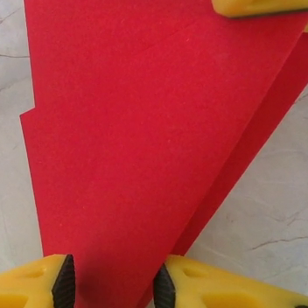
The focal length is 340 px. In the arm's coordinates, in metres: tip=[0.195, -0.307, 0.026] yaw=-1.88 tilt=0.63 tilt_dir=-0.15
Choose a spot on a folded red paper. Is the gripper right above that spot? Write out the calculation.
Folded red paper: at (133, 106)
Going straight down, the gripper lands at: (114, 270)
Error right in the picture ≈ 0.006 m
Error up in the picture ≈ 0.047 m
Picture right, in the arm's axes = (cos(yaw), sin(yaw)) = (cos(-1.88), sin(-1.88)) = (-0.304, -0.953)
Picture up, in the arm's axes = (-sin(yaw), cos(yaw)) = (0.953, -0.304)
Move = error right × picture right + error up × picture up = 0.006 × (-0.304, -0.953) + 0.047 × (0.953, -0.304) = (0.043, -0.020) m
Target = tip + move = (0.195, -0.307) + (0.043, -0.020) = (0.238, -0.327) m
Length of the move = √(0.043² + (-0.020)²) = 0.047 m
Lined up (within 0.02 m)? 0.047 ≥ 0.02, so no
